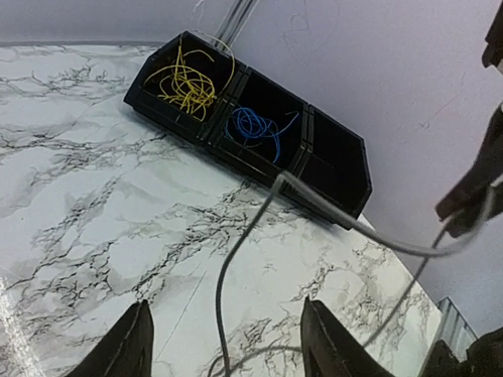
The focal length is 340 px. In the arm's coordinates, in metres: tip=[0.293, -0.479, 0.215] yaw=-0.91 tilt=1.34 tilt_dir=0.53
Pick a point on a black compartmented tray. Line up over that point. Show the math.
Black compartmented tray: at (142, 97)
Going straight down, the gripper lands: below the picture
Offset right in the picture ~ -0.032 m
Offset up in the picture ~ 0.330 m
Picture right, in the arm's axes = (cos(yaw), sin(yaw)) = (cos(-0.91), sin(-0.91)) = (0.614, -0.790)
Picture up, in the arm's axes = (-sin(yaw), cos(yaw)) = (0.790, 0.614)
Move = offset right * picture right + offset up * picture up = -0.032 * (0.614, -0.790) + 0.330 * (0.790, 0.614) = (0.241, 0.228) m
New position = tip + move = (0.293, -0.479) + (0.241, 0.228) = (0.534, -0.251) m
Length of the move = sqrt(0.241**2 + 0.228**2) = 0.332 m
Lined up before the move (within 0.02 m)? 0.332 >= 0.02, so no
